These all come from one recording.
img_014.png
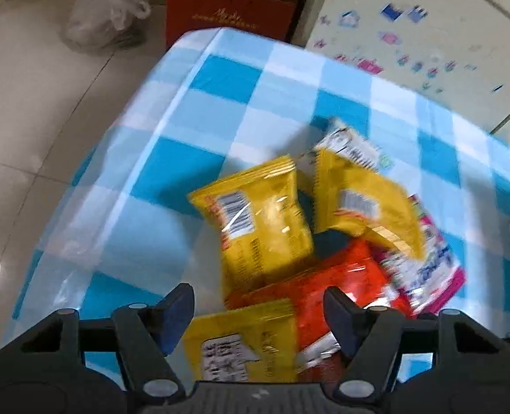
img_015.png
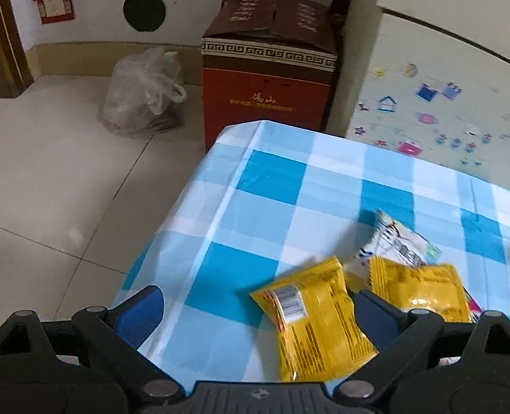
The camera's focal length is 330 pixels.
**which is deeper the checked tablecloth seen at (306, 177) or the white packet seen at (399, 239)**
The checked tablecloth

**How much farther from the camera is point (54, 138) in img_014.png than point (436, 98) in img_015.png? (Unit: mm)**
251 mm

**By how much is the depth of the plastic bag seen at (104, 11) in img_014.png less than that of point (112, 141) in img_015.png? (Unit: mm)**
184 mm

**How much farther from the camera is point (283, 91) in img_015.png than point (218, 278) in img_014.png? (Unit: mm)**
304 mm

